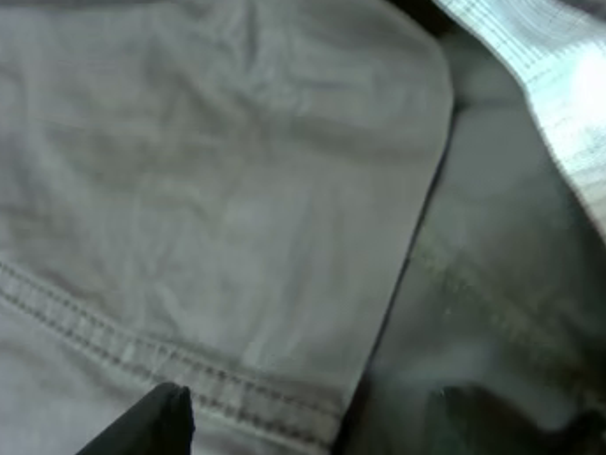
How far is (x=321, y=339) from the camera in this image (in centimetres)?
12.8

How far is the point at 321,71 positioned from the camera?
0.138 m

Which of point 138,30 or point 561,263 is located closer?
point 561,263

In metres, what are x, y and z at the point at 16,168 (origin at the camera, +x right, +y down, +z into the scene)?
(-0.083, -0.017, 0.165)

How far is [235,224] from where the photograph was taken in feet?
0.435

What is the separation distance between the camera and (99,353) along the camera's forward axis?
13.6 centimetres

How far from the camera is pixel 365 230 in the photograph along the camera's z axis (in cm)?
12.7

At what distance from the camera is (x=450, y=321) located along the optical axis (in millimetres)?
124

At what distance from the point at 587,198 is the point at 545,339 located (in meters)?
0.031

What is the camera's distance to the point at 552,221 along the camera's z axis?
11.8 centimetres

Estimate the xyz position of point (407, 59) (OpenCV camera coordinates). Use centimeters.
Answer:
(2.3, -3.7, 12.5)

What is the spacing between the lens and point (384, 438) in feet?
0.423

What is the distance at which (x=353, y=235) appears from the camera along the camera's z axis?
12.7 centimetres

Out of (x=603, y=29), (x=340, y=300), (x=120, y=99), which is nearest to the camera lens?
(x=603, y=29)

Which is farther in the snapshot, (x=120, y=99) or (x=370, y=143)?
(x=120, y=99)

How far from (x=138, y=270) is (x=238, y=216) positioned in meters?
0.028

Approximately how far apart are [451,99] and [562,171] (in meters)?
0.028

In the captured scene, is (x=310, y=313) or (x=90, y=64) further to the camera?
(x=90, y=64)

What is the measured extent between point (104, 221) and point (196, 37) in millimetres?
58

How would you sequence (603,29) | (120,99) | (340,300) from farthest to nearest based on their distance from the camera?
1. (120,99)
2. (340,300)
3. (603,29)

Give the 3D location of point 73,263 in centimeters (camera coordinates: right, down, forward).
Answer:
(-5.8, 0.9, 14.5)

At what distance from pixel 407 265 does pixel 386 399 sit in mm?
30

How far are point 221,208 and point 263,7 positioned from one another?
0.172 ft
